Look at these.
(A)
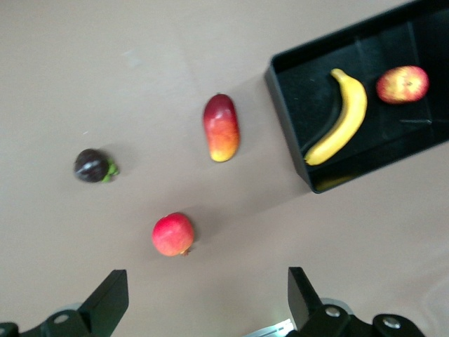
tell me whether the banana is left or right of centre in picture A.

right

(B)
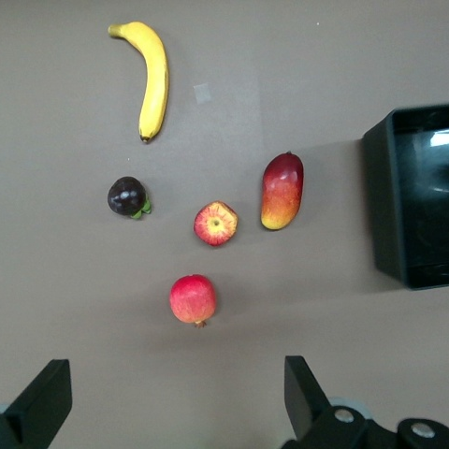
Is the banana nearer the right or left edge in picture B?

left

